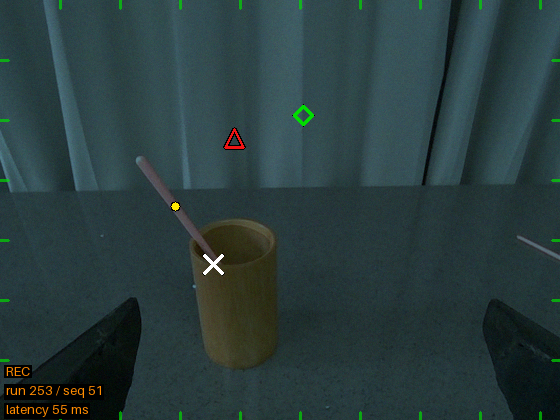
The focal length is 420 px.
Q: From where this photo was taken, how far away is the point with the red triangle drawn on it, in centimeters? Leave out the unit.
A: 73.9
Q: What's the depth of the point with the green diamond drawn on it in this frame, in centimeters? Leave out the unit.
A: 69.9
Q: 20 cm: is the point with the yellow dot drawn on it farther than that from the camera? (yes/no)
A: Yes
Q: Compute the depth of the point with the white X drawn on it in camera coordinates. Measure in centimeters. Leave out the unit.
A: 34.3
